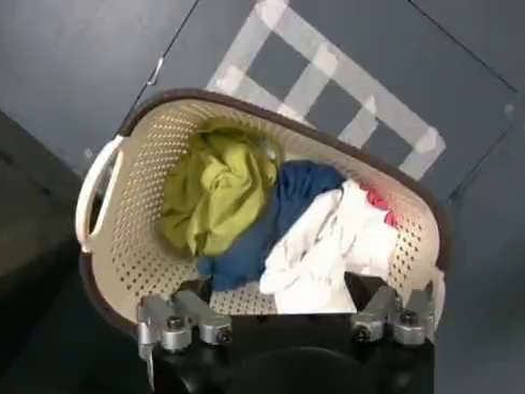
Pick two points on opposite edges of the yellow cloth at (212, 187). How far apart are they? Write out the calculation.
Actual size ≈ 14.5 cm
Opposite edges: (176, 166), (257, 214)
Size in the image = √((257 - 176)² + (214 - 166)²) = 94 px
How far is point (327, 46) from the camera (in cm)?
56.1
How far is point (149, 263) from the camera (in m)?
0.531
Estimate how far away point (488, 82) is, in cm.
57.1
